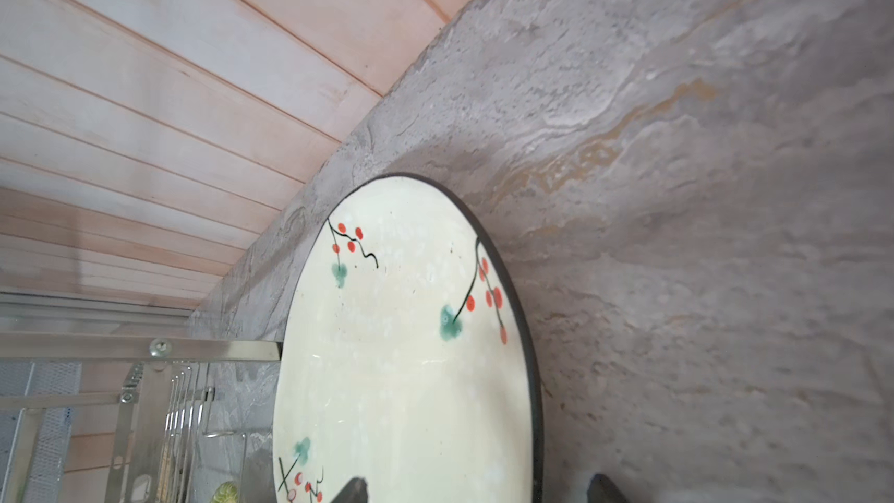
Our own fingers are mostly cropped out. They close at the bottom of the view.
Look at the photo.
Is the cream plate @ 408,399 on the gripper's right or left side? Left.
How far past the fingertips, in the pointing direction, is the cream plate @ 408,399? ~5 cm.
